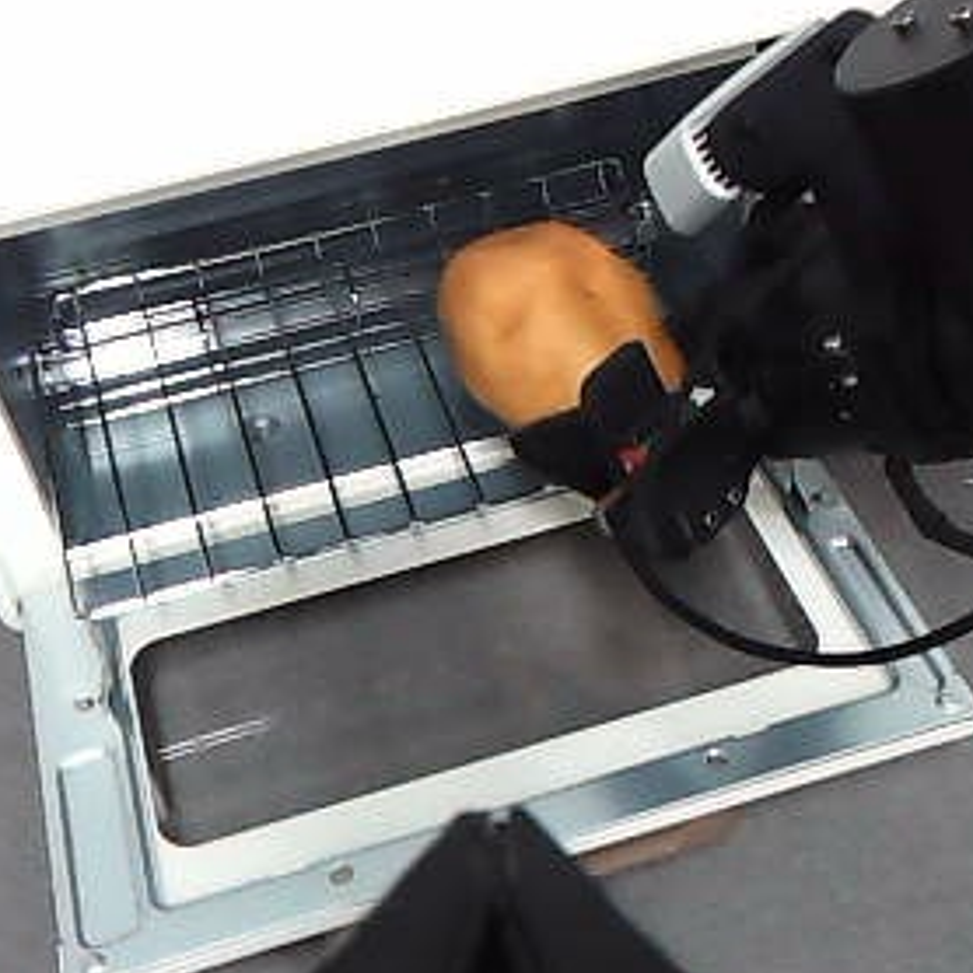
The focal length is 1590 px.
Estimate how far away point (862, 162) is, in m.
0.378
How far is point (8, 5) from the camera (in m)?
0.507
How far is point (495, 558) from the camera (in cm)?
60.9
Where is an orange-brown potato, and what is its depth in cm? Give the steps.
Pixel: (540, 302)
Opposite edges: (448, 346), (654, 291)
Span in pixels = sqrt((654 - 448)^2 + (346 - 291)^2) = 213 px
Real span ≈ 6.7 cm
Distance = focal length * real span / span in pixels = 1590 * 6.7 / 213 = 50.0 cm
